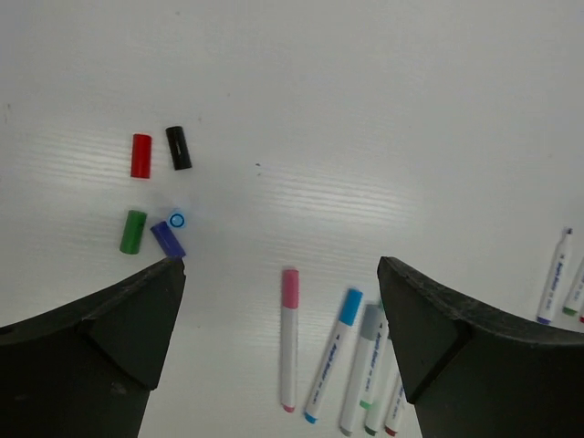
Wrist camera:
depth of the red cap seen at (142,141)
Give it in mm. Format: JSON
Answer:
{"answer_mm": 244}
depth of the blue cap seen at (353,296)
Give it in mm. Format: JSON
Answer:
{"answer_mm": 314}
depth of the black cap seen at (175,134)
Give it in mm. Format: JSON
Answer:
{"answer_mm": 250}
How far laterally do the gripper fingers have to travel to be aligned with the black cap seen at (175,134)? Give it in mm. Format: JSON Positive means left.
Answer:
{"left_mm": 77}
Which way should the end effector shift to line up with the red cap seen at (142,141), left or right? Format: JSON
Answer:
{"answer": "left"}
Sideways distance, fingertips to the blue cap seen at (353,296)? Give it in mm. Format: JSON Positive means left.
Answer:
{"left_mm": -58}
